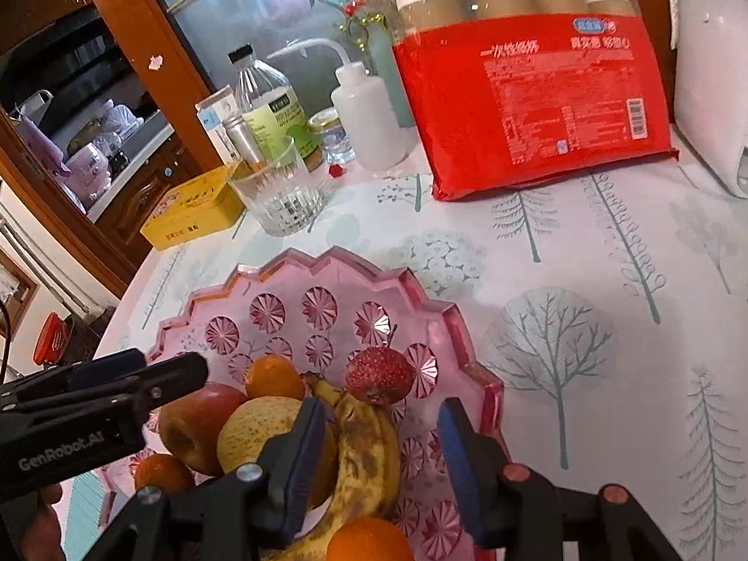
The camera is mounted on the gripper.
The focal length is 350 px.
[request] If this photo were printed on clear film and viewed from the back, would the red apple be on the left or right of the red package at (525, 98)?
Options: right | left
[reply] right
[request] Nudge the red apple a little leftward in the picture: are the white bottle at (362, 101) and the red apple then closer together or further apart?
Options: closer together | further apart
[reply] further apart
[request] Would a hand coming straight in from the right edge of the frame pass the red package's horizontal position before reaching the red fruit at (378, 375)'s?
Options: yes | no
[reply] yes
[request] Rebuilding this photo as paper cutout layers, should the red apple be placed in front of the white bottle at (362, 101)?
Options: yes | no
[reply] yes
